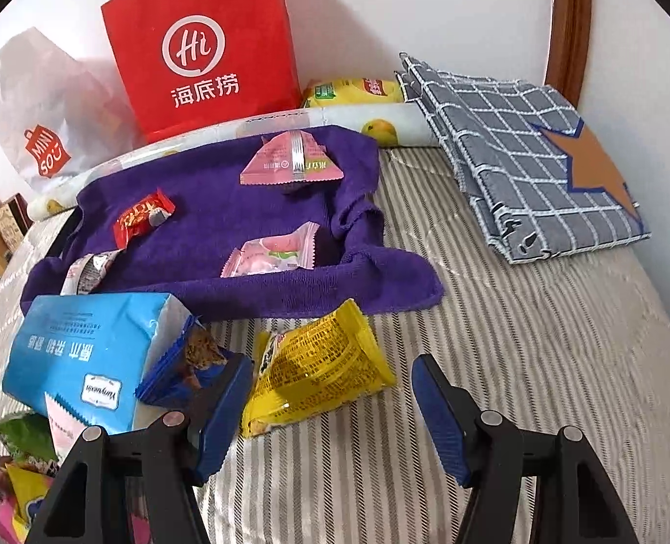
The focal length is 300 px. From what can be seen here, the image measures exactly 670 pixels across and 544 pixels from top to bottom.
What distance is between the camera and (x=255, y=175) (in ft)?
0.75

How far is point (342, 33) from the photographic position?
1.154 ft

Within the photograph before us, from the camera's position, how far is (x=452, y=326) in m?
0.18

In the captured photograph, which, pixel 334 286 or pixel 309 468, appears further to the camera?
pixel 334 286

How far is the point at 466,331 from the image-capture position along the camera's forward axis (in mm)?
179

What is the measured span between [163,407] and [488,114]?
414 millimetres

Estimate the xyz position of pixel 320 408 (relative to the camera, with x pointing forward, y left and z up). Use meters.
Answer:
(0.140, 0.007, -0.068)

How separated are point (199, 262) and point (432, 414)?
205mm

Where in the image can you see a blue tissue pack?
(93, 358)

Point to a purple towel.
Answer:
(220, 231)

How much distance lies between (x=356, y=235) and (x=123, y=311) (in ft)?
0.48

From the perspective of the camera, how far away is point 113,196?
30.2 cm

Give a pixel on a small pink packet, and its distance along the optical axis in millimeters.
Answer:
[271, 250], 180 millimeters

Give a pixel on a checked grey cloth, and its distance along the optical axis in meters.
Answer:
(533,153), 0.263 meters

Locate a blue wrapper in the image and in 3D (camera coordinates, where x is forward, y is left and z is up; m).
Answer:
[181,367], at (0.127, 0.074, -0.046)

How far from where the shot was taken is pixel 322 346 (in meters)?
0.13

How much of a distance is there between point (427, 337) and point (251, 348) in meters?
0.11

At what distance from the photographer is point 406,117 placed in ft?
1.01

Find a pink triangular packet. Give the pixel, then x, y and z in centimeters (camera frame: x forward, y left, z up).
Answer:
[291, 160], at (23.2, 3.5, 9.1)

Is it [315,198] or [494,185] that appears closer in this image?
[494,185]

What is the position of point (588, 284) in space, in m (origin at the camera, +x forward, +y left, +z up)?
(0.193, -0.222, -0.009)

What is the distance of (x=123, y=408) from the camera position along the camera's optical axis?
3.94 inches
